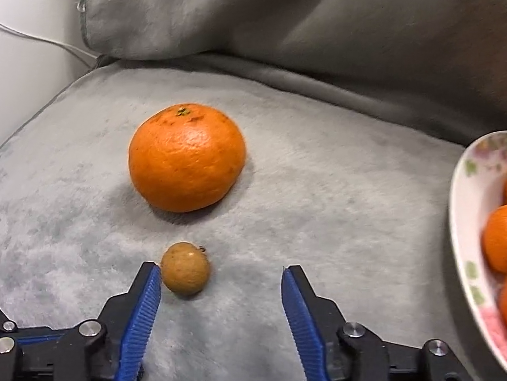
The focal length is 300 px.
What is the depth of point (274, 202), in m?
0.183
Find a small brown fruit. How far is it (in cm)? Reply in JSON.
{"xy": [184, 270], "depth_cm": 14.5}
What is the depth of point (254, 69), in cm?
26.9
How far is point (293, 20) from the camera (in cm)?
20.6
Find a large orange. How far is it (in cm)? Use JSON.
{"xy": [187, 159], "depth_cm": 16.0}
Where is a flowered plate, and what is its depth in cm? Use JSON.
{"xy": [465, 200], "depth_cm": 12.2}
